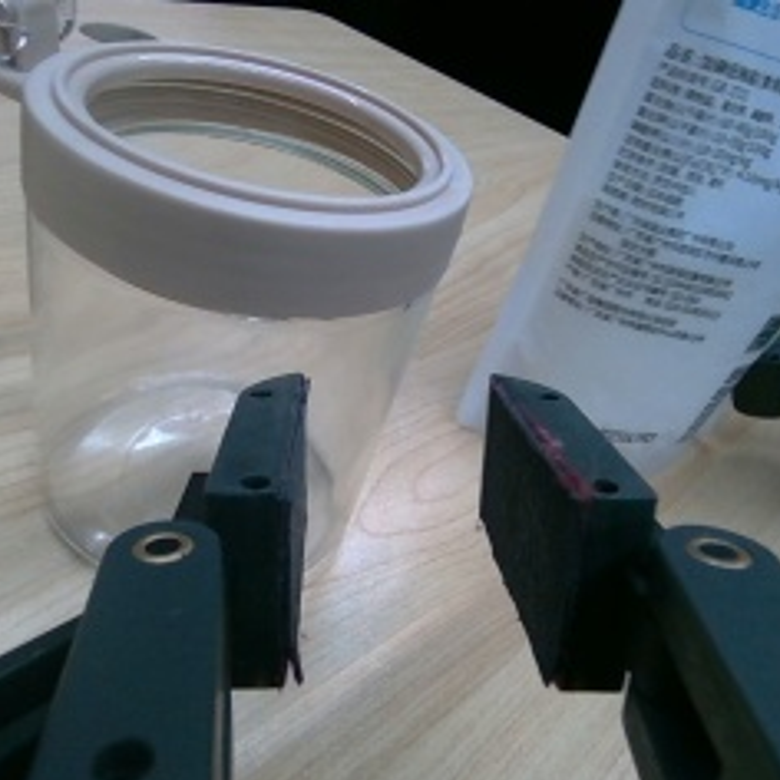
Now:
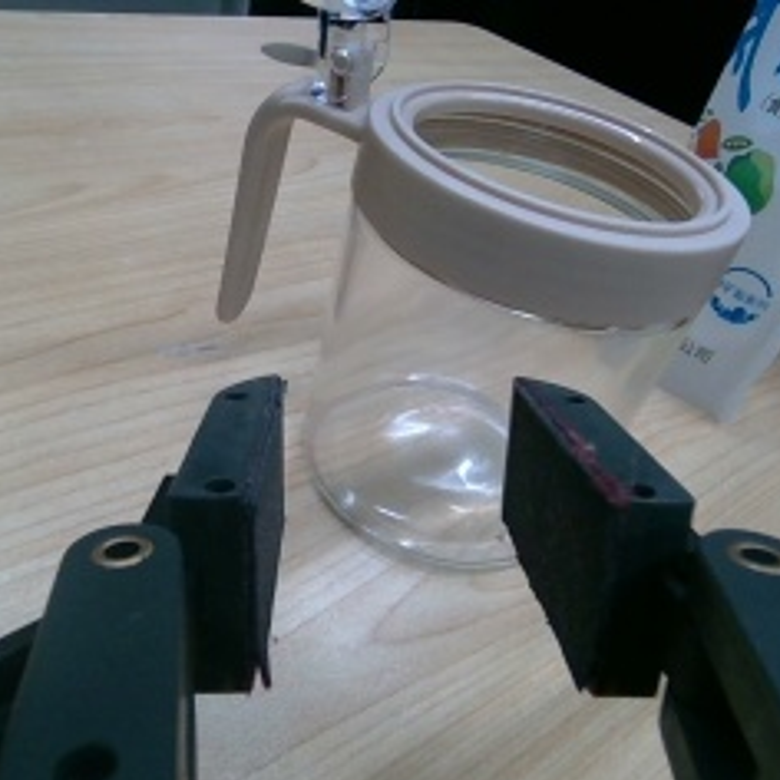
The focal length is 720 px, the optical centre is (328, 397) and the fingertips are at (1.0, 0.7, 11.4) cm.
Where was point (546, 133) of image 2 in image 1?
[271, 101]
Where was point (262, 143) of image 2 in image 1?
out of view
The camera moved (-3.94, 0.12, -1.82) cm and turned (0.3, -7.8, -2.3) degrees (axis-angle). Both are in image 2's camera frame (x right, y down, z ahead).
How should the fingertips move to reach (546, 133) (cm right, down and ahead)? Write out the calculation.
In image 1: (271, 101)
Lens distortion: small
Corrected for the turn = (271, 101) rotated by (-0.3, 7.8, 2.3) degrees = (381, 105)
Disparity in x = 381 - 546 = -165 px
Pixels from centre = 381 - 328 = 53 px
Depth = (focal length * move right - pixels from centre * move ahead) / disparity = (720 * (-3.94) - 53 * (-1.82)) / (-165) = (-2836.8 - (-96.46)) / (-165) = -2740.34 / (-165) = 16.6 cm
Right of the camera = (x - centre x) * depth / focal length = (546 - 328) * 16.6 / 720 = 5.0 cm
Down from the camera = (y - centre y) * depth / focal length = (133 - 397) * 16.6 / 720 = -6.1 cm
Offset = (right, down, depth) - fingertips = (5.0, -6.1, 16.6) - (1.0, 0.7, 11.4) = (4.0, -6.8, 5.2) cm
Would the fingertips close on that exact spot? no
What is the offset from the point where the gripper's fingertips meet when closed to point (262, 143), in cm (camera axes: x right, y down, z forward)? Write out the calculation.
In image 1: out of view, so can't triangulate
Depth by eye: about 16.5 cm
Right of the camera = (x - centre x) * depth / focal length = (262 - 328) * 16.5 / 720 = -1.5 cm
Down from the camera = (y - centre y) * depth / focal length = (143 - 397) * 16.5 / 720 = -5.8 cm
Offset = (right, down, depth) - fingertips = (-1.5, -5.8, 16.5) - (1.0, 0.7, 11.4) = (-2.5, -6.5, 5.1) cm
Would the fingertips close on that exact spot? no
